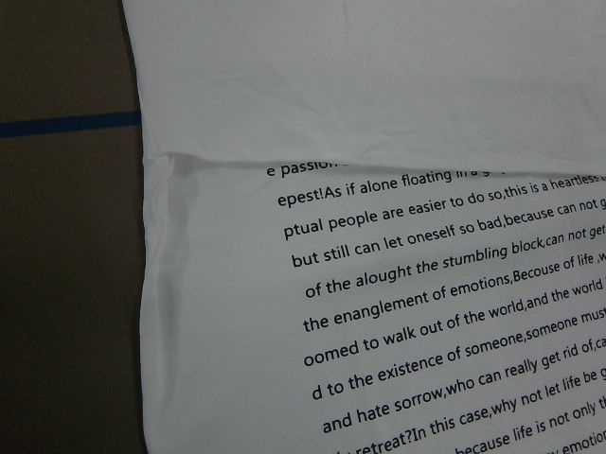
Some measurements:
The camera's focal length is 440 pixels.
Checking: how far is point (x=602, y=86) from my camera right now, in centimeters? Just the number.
39.7
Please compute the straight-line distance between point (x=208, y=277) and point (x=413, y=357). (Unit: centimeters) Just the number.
15.5
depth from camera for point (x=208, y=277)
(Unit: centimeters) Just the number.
29.1
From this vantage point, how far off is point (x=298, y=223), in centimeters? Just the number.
31.2
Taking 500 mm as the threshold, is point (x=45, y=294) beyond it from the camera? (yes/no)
No
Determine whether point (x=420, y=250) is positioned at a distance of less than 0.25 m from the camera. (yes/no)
No
